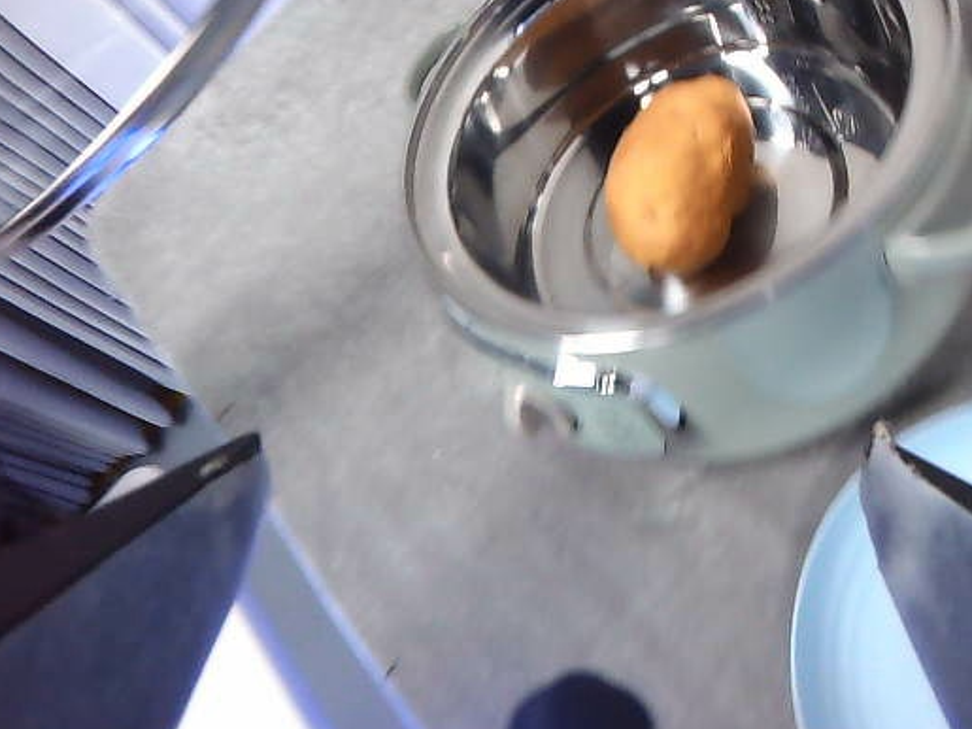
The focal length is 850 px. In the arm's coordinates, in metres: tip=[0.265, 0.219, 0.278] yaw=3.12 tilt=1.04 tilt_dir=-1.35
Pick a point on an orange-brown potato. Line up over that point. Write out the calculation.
Orange-brown potato: pixel (684, 172)
Going straight down, the gripper lands at: (805, 722)
Offset right in the image ≈ -0.007 m
Offset up in the image ≈ 0.199 m
Image right, in the arm's axes = (cos(yaw), sin(yaw)) = (cos(3.12), sin(3.12)) = (-1.000, 0.022)
Image up, in the arm's axes = (-sin(yaw), cos(yaw)) = (-0.022, -1.000)
Move = offset right * image right + offset up * image up = -0.007 * (-1.000, 0.022) + 0.199 * (-0.022, -1.000) = (0.003, -0.199) m
New position = tip + move = (0.265, 0.219) + (0.003, -0.199) = (0.268, 0.020) m
Distance to move = sqrt(0.003^2 + (-0.199)^2) = 0.199 m
Lined up to begin with (within 0.02 m)? 0.199 >= 0.02, so no
